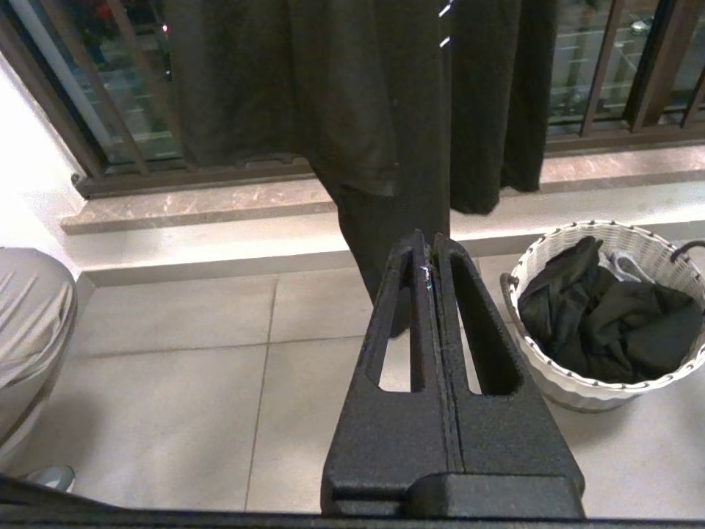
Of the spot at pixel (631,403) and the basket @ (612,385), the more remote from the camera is the spot at pixel (631,403).
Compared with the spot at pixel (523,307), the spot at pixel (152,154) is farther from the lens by 38 cm.
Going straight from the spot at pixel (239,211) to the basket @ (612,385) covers 93 cm.
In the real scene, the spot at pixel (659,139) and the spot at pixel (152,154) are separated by 131 cm, point to point.
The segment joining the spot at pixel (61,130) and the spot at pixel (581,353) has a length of 128 cm.
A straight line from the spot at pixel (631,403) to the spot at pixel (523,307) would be 41 cm long.
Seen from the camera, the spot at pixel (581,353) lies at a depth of 84 cm.
